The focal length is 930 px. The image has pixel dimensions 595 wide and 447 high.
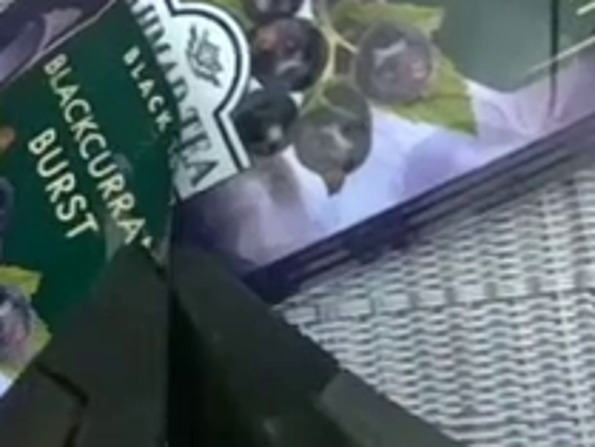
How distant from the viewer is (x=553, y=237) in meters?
0.111

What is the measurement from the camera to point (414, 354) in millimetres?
112

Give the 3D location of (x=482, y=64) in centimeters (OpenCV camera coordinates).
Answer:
(2.1, -1.9, 11.6)

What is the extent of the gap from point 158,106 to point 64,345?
0.055 meters

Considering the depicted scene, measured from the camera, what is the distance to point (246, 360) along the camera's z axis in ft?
0.256

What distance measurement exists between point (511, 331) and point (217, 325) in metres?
0.039

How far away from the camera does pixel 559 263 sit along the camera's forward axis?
111mm

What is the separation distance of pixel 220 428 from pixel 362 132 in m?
0.050

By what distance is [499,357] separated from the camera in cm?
11.0

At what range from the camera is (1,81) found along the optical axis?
0.133 meters

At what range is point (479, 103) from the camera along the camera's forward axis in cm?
11.5

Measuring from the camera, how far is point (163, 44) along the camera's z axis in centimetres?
12.7

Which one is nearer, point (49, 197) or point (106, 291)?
point (106, 291)

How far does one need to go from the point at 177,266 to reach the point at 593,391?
4.5 centimetres

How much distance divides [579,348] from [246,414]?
49 mm

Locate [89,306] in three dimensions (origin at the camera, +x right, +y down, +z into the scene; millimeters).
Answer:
(-20, 8, 86)

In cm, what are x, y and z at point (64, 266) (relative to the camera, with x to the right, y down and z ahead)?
(-3.2, 0.6, 12.3)

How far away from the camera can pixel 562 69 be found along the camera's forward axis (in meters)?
0.114

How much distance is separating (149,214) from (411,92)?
36 mm
